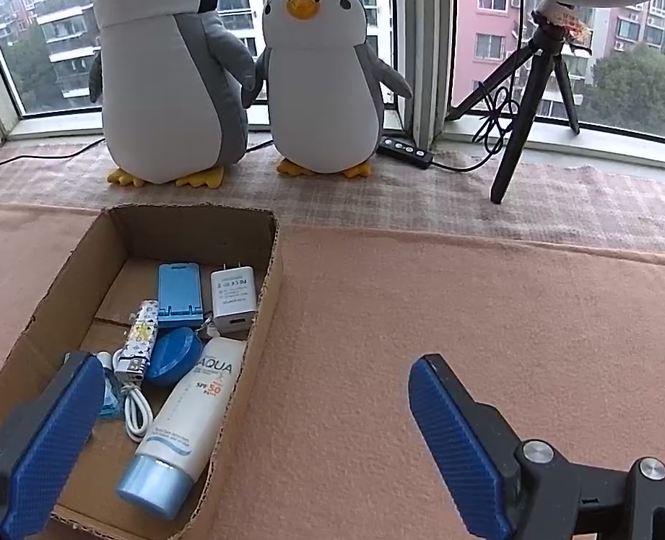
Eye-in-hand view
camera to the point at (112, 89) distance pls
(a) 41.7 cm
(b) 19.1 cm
a
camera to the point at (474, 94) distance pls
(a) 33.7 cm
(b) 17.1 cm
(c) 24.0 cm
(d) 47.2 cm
d
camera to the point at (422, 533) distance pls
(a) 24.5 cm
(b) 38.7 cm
a
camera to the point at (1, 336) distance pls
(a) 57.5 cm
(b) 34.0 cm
b
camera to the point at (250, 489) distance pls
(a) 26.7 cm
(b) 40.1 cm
a
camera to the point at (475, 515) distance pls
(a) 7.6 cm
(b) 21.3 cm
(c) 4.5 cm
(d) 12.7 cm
a
